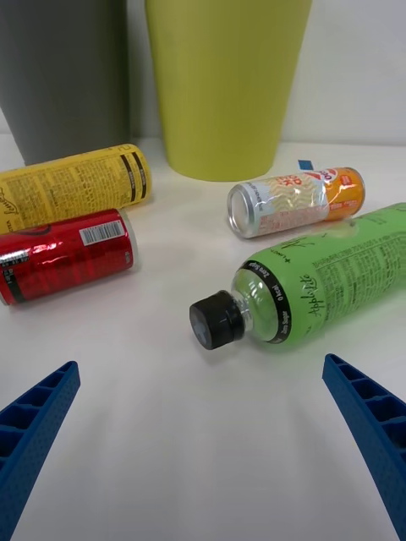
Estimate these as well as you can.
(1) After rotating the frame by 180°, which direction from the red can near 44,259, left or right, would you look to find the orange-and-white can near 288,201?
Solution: Left.
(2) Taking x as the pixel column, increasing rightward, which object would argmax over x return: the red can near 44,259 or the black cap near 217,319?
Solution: The black cap.
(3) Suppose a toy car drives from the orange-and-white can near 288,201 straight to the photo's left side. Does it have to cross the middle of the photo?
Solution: Yes.
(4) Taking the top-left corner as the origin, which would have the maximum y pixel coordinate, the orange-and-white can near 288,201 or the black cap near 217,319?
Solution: The black cap.
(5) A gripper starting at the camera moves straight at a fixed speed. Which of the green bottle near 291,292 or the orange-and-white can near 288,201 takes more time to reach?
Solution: The orange-and-white can.
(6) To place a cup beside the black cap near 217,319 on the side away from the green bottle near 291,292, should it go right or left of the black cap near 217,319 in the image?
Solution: Left.
